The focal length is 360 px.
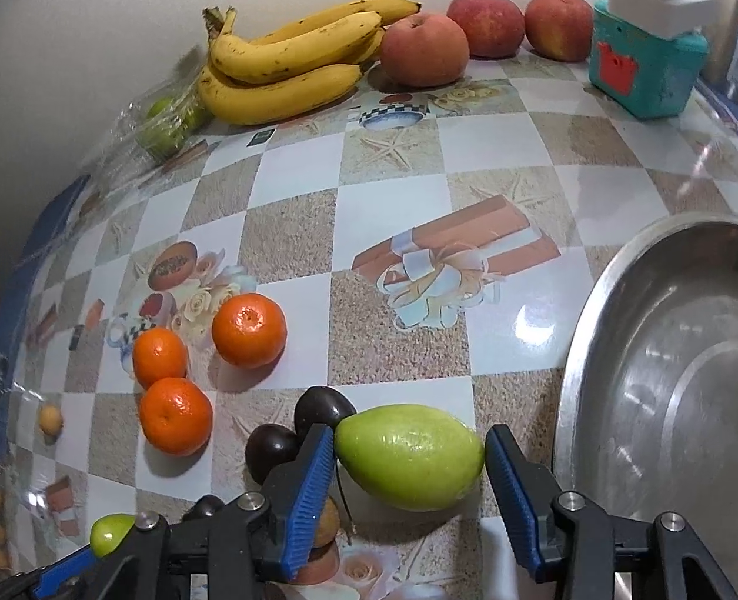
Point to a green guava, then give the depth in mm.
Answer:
[411,456], 106 mm

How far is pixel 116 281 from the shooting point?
0.849ft

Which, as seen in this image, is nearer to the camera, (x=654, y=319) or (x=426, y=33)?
(x=654, y=319)

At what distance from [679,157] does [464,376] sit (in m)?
0.229

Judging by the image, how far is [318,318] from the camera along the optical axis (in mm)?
183

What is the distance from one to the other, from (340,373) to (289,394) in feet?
0.091

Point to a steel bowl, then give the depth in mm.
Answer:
[584,360], 108 mm

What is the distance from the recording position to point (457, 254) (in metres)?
0.178

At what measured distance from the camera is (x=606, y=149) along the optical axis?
187 millimetres

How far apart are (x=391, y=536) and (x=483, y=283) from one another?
12.3cm

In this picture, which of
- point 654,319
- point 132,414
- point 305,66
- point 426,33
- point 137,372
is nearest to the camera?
point 654,319

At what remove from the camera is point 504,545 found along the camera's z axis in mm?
111

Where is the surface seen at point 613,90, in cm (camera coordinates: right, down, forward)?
(18.8, -17.8, 20.6)

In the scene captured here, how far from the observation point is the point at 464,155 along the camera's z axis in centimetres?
20.9

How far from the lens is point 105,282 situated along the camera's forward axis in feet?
0.871

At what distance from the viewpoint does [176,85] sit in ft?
1.181

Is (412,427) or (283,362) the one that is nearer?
(412,427)

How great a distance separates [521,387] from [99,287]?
0.344 meters

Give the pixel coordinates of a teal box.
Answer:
(647, 69)

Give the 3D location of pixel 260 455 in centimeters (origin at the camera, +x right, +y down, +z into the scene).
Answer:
(-4.7, 6.3, 13.5)
